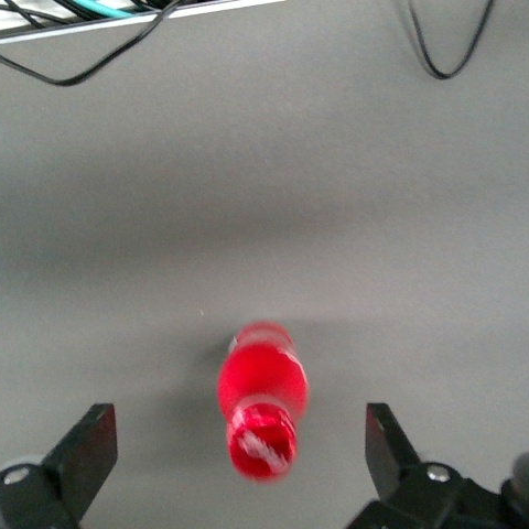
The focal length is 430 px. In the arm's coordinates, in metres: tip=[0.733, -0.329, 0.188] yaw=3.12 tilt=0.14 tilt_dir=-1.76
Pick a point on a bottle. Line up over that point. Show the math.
Bottle: pixel (263, 388)
Going straight down, the gripper lands at: (242, 368)
Gap right in the image ≈ 0.010 m
Gap up in the image ≈ -0.006 m
Image right, in the arm's axes = (cos(yaw), sin(yaw)) = (cos(3.12), sin(3.12)) = (-1.000, 0.022)
Image up, in the arm's axes = (-sin(yaw), cos(yaw)) = (-0.022, -1.000)
Move = gap right × image right + gap up × image up = 0.010 × (-1.000, 0.022) + (-0.006) × (-0.022, -1.000) = (-0.010, 0.006) m
New position = tip + move = (0.733, -0.329) + (-0.010, 0.006) = (0.723, -0.323) m
Distance to move = √((-0.010)² + 0.006²) = 0.012 m
Already lined up (within 0.02 m)? 0.012 < 0.02, so yes
